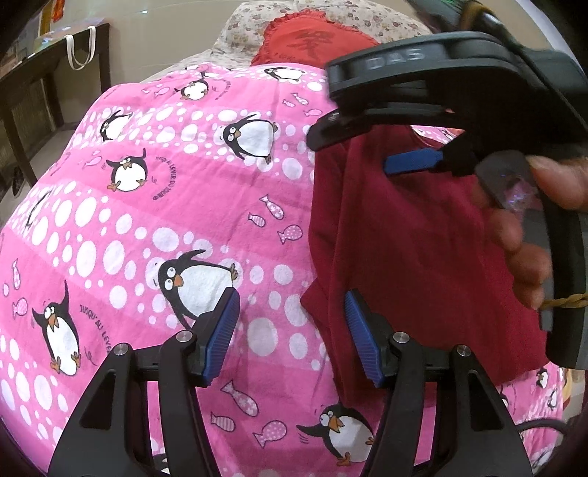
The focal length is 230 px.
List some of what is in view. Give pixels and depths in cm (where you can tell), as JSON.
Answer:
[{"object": "dark wooden table", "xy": [37, 73]}, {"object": "pink penguin blanket", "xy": [165, 219], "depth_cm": 14.0}, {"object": "dark red garment", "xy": [404, 239], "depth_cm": 15.4}, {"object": "red frilled heart cushion", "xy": [312, 40]}]

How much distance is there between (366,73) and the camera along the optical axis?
6.6cm

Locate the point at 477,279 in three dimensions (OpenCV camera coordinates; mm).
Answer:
(173, 36, 156)

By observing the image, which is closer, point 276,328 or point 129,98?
point 276,328

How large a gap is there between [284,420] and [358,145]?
7.86 inches

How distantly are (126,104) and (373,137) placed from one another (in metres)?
0.291

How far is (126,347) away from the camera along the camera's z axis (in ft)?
0.209

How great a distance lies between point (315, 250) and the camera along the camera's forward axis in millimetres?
152

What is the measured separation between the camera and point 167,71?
0.440m

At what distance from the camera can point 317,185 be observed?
0.525 feet

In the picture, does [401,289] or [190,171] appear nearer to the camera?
[401,289]

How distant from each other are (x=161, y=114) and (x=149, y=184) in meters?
0.099

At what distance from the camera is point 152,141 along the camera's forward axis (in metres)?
0.171

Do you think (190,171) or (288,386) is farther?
(190,171)

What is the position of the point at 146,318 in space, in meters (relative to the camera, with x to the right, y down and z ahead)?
(-0.086, 0.046, 0.109)

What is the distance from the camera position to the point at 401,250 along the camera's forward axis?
5.89 inches

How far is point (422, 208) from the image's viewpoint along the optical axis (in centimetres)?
17.3

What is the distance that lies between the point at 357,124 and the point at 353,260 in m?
0.081
